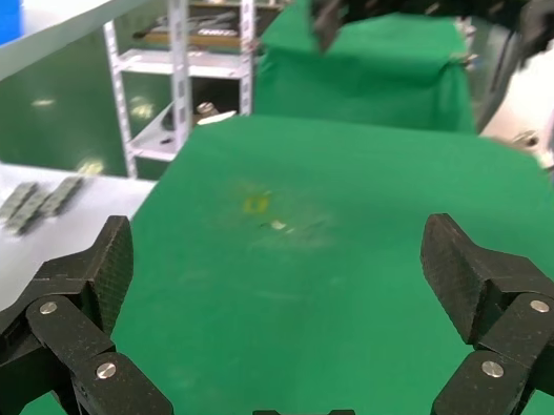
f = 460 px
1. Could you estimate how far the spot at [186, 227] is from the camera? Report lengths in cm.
58cm
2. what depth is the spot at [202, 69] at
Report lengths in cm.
133cm
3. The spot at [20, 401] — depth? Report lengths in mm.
99mm
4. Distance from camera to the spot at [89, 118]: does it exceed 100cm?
yes
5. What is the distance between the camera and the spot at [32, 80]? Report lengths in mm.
2842mm
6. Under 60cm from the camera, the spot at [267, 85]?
no
